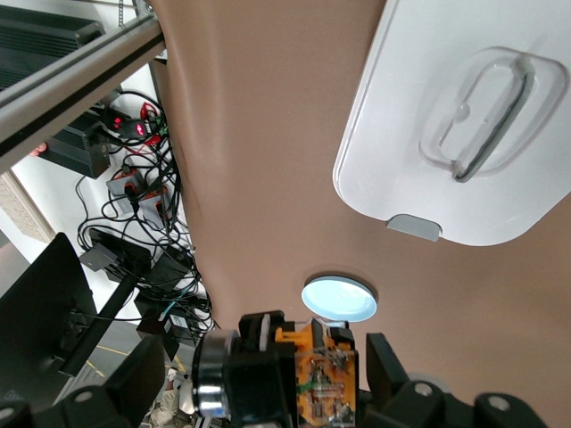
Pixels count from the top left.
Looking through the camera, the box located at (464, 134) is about 33.2 cm away.
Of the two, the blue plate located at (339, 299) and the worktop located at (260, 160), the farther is the blue plate.
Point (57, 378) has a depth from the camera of 82.1 cm.
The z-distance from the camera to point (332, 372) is 17.2 cm.
